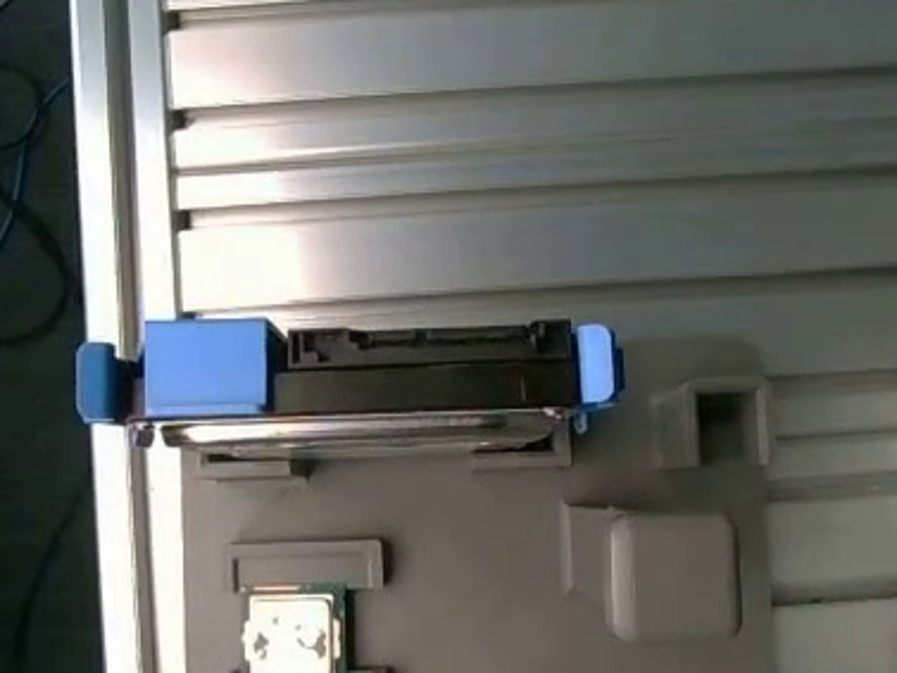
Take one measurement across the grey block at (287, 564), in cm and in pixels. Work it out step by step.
True size ≈ 5.6 cm
Edges: (229, 564), (384, 564)
Apparent size = 384 - 229 = 155 px
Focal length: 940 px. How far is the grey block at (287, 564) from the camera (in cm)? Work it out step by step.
Depth = focal length * true size / apparent size = 940 * 5.6 / 155 = 34.0 cm
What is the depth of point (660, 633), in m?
0.212
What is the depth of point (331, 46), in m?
0.364
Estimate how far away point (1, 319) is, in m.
1.175
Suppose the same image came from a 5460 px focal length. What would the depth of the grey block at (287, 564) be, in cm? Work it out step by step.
Depth = focal length * true size / apparent size = 5460 * 5.6 / 155 = 197.3 cm
